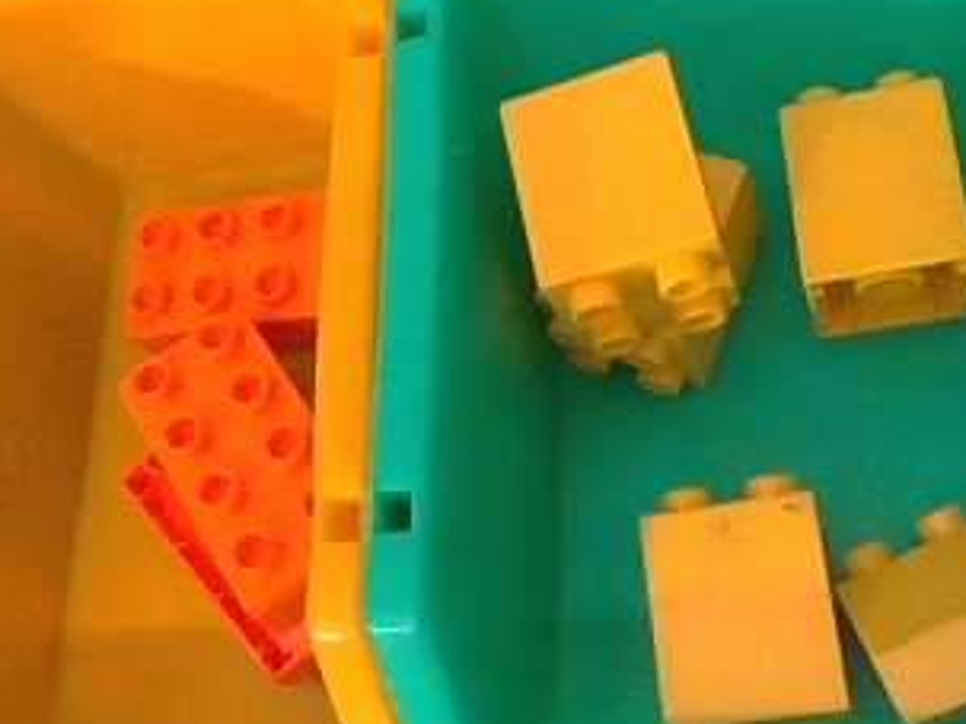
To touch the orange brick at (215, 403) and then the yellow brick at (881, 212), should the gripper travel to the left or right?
Right.
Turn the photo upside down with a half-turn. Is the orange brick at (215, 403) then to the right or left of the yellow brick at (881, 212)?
Right.
